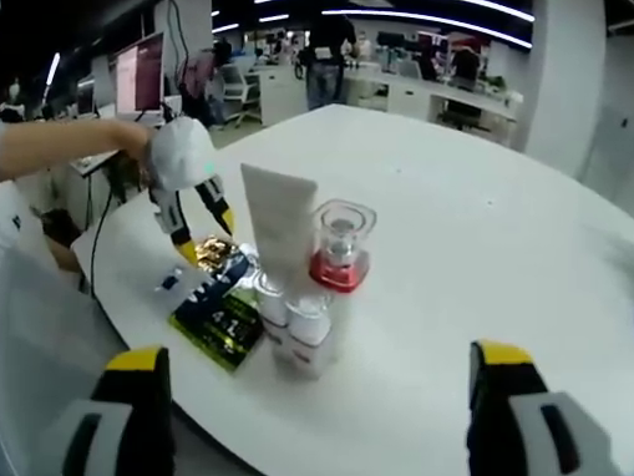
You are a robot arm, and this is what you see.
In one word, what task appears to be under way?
Grasping

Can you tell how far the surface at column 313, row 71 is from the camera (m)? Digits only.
2.101

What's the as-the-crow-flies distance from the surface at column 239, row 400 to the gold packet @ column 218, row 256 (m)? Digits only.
0.212

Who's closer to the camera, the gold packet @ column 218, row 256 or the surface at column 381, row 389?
surface at column 381, row 389

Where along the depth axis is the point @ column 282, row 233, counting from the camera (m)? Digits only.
0.182

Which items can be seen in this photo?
The photo shows a white table with packets, white containers and a clear and red object, along with grippers, a person's arm, and desks and chairs in the background.

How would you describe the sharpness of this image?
The image is rather soft and blurry, with little fine detail visible.

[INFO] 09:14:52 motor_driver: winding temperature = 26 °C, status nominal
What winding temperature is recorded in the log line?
26 °C

